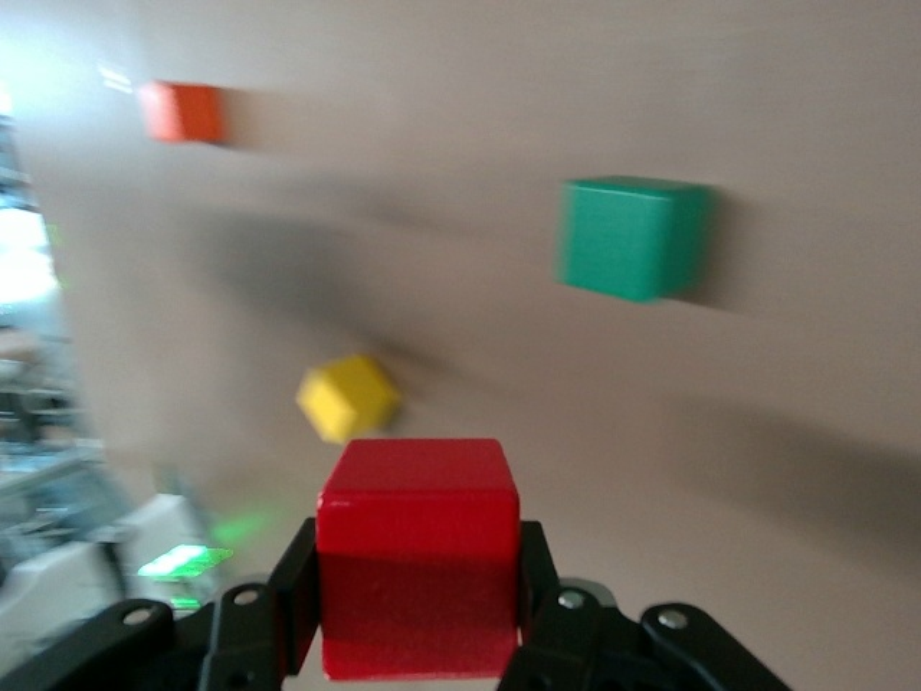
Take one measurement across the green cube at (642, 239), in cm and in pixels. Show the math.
Actual size: about 7.1 cm
Opposite edges: (562, 231), (704, 246)
Apparent size = sqrt((704 - 562)^2 + (246 - 231)^2) = 143 px
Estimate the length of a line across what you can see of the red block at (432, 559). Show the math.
Actual size: about 4.8 cm
Opposite edges: (320, 559), (517, 559)
Apparent size = 517 - 320 = 197 px
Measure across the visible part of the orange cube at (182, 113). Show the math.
Actual size: about 5.2 cm
Opposite edges: (182, 84), (182, 140)
Apparent size = 140 - 84 = 56 px
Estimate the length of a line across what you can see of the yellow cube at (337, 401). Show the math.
Actual size: about 7.4 cm
Opposite edges: (306, 415), (388, 380)
Apparent size = sqrt((388 - 306)^2 + (415 - 380)^2) = 89 px
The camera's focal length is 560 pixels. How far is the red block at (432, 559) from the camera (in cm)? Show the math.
Depth = focal length * actual size / apparent size = 560 * 4.8 / 197 = 13.6 cm
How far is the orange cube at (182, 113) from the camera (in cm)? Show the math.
Depth = focal length * actual size / apparent size = 560 * 5.2 / 56 = 52.0 cm
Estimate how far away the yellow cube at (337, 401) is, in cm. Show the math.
Depth = focal length * actual size / apparent size = 560 * 7.4 / 89 = 46.6 cm
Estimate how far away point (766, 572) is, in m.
0.289
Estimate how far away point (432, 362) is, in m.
0.422
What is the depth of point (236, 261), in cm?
59.3
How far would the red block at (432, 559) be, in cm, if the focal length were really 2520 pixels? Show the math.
Depth = focal length * actual size / apparent size = 2520 * 4.8 / 197 = 61.4 cm
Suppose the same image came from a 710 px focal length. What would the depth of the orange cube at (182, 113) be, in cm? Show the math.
Depth = focal length * actual size / apparent size = 710 * 5.2 / 56 = 65.9 cm
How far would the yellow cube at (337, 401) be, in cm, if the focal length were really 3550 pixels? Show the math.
Depth = focal length * actual size / apparent size = 3550 * 7.4 / 89 = 295.2 cm
